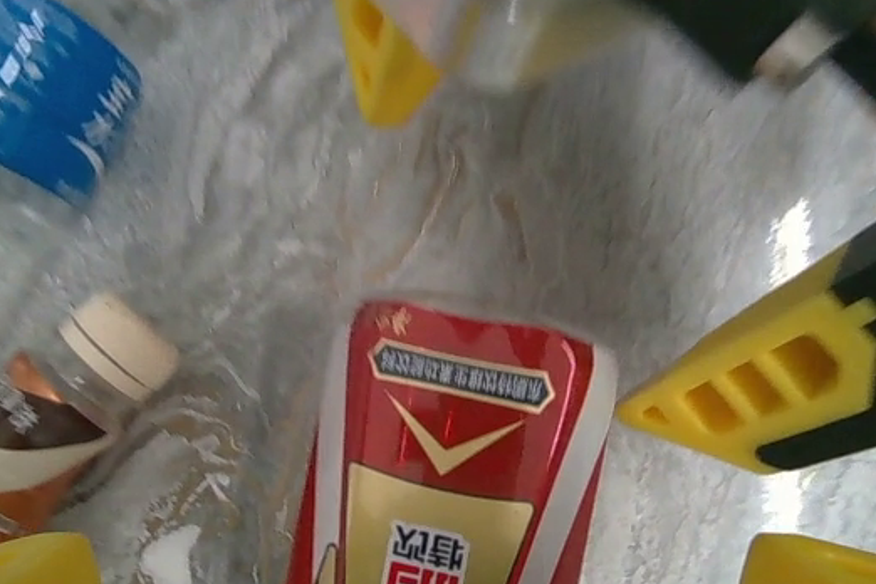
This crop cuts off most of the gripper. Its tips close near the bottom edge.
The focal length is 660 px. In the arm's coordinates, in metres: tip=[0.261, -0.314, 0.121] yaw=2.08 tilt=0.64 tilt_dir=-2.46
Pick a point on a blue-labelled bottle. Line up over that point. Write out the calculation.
Blue-labelled bottle: pixel (2, 81)
Where the gripper would land: (442, 535)
Offset right in the image ≈ -0.114 m
Offset up in the image ≈ 0.110 m
Image right, in the arm's axes = (cos(yaw), sin(yaw)) = (cos(2.08), sin(2.08)) = (-0.487, 0.873)
Image up, in the arm's axes = (-sin(yaw), cos(yaw)) = (-0.873, -0.487)
Move = offset right × image right + offset up × image up = -0.114 × (-0.487, 0.873) + 0.110 × (-0.873, -0.487) = (-0.041, -0.153) m
Target = tip + move = (0.261, -0.314) + (-0.041, -0.153) = (0.220, -0.467) m
Distance to move = √((-0.041)² + (-0.153)²) = 0.158 m
Lined up before the move (within 0.02 m)? 0.158 ≥ 0.02, so no
